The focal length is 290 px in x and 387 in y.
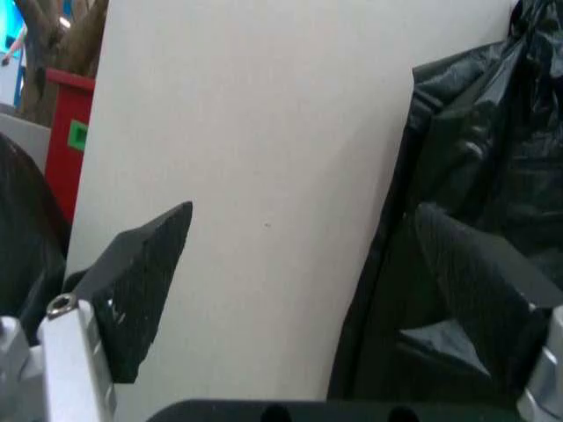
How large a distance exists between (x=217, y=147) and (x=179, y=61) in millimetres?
100

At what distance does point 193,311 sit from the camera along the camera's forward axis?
411 millimetres

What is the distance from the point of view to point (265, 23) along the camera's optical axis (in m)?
0.380

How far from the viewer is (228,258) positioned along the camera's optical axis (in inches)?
15.95

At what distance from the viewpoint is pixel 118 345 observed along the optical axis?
0.083 metres

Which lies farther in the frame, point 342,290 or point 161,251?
point 342,290

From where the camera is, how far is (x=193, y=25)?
381 mm

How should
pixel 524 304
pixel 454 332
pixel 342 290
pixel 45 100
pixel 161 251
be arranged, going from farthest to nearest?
pixel 45 100
pixel 342 290
pixel 454 332
pixel 161 251
pixel 524 304

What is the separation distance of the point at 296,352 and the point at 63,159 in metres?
0.515

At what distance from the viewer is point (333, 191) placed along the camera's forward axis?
398 mm

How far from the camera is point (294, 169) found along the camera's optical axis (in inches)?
15.58

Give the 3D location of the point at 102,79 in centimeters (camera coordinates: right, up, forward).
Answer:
(-24.3, 13.7, 38.8)

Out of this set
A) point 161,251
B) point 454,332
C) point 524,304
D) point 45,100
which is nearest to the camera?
point 524,304

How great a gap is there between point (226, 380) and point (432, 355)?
0.908ft

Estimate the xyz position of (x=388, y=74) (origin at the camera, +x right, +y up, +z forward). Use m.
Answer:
(0.148, 0.141, 0.385)

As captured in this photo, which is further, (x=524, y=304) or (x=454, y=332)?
(x=454, y=332)

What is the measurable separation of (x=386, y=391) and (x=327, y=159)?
0.759ft

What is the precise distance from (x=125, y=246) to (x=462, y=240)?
0.113m

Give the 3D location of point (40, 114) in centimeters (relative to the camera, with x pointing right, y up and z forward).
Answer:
(-59.5, 18.4, 70.3)

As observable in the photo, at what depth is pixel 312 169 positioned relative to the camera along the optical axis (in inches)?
15.57

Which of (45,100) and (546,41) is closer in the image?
(546,41)

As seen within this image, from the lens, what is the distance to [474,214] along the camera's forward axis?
0.332 m

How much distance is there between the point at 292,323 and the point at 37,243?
339mm
